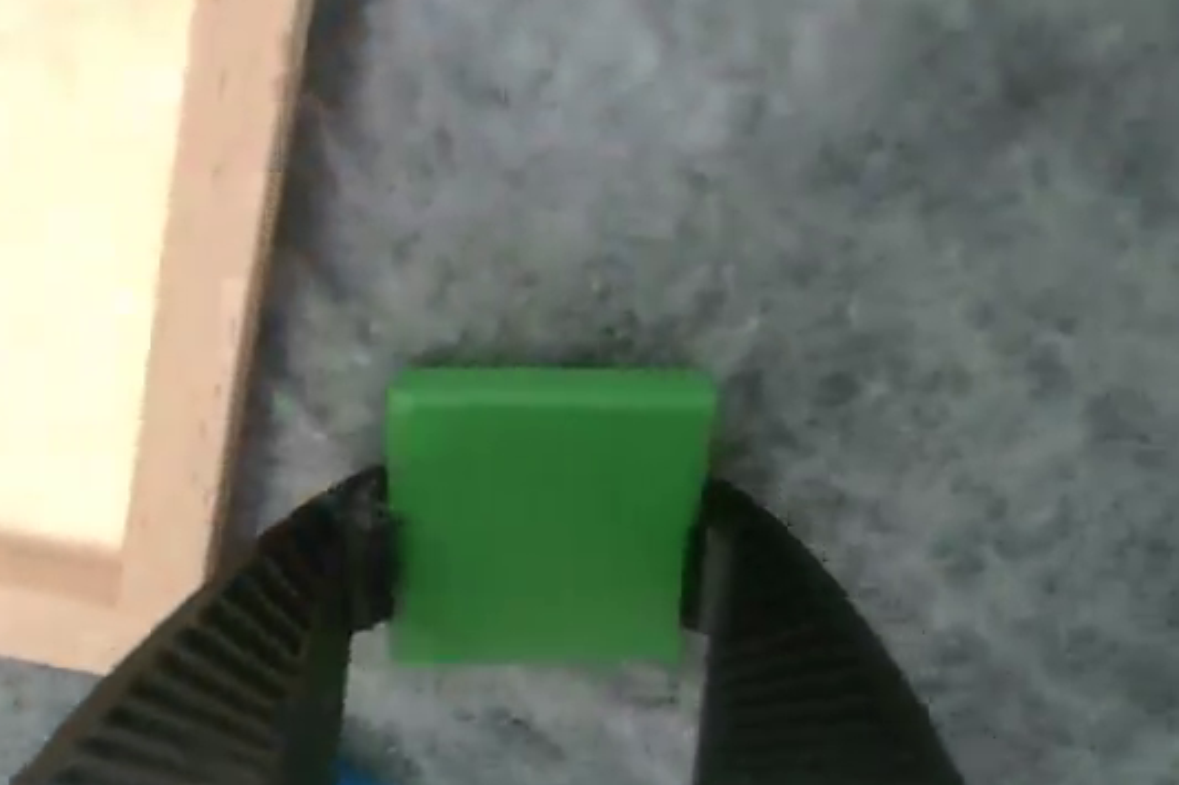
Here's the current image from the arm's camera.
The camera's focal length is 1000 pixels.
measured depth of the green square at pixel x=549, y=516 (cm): 10.7
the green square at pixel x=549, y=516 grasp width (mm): 33
